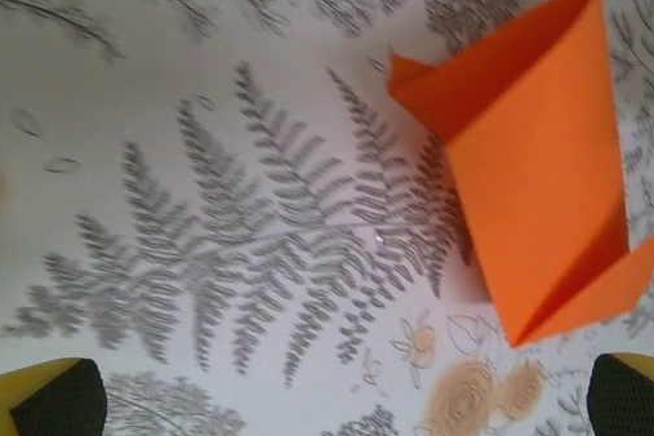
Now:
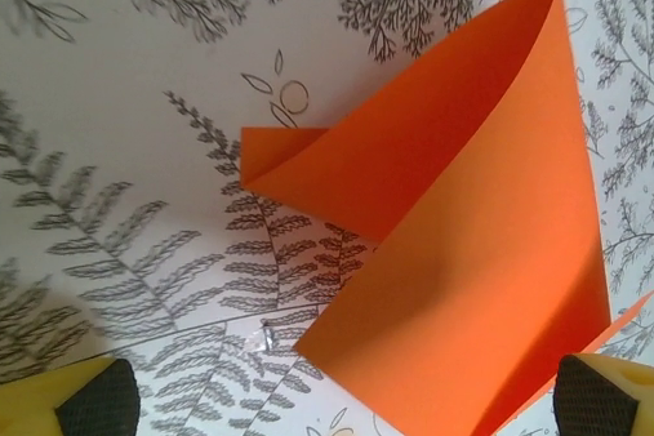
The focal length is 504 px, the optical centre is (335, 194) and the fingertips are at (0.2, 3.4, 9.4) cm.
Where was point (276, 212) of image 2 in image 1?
[387, 152]
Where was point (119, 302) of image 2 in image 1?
[294, 200]
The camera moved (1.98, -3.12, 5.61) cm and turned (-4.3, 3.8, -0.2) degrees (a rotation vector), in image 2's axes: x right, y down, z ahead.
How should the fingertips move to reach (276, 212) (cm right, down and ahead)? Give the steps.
Same point in image 1: (387, 152)
Lens distortion: small
Without the rotation = (387, 152) rotated by (4.3, -3.8, 0.2) degrees = (354, 114)
Parallax in y = 114 − 212 = -98 px
Pixels from centre = 114 − 194 = -80 px
Depth = (focal length × move down − pixels from centre × move ahead) / parallax = (504 × (-3.12) − (-80) × 5.61) / (-98) = (-1572.48 − (-448.8)) / (-98) = -1123.68 / (-98) = 11.5 cm
Right of the camera = (x − centre x) × depth / focal length = (276 − 335) × 11.5 / 504 = -1.3 cm
Down from the camera = (y − centre y) × depth / focal length = (212 − 194) × 11.5 / 504 = 0.4 cm
From the fingertips = (right, down, depth) − fingertips = (-1.3, 0.4, 11.5) − (0.2, 3.4, 9.4) = (-1.5, -3.0, 2.1) cm
Between the fingers? no
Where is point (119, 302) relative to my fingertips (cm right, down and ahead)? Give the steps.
Same point in image 1: (294, 200)
Lens distortion: small
Without the rotation = (294, 200) rotated by (4.3, -3.8, 0.2) degrees = (260, 162)
Parallax in x = 260 − 119 = 141 px
Pixels from centre = 260 − 335 = -75 px
Depth = (focal length × move right − pixels from centre × move ahead) / parallax = (504 × 1.98 − (-75) × 5.61) / 141 = (997.92 − (-420.75)) / 141 = 1418.67 / 141 = 10.1 cm
Right of the camera = (x − centre x) × depth / focal length = (119 − 335) × 10.1 / 504 = -4.3 cm
Down from the camera = (y − centre y) × depth / focal length = (302 − 194) × 10.1 / 504 = 2.2 cm
From the fingertips = (right, down, depth) − fingertips = (-4.3, 2.2, 10.1) − (0.2, 3.4, 9.4) = (-4.5, -1.2, 0.7) cm
Between the fingers? maybe
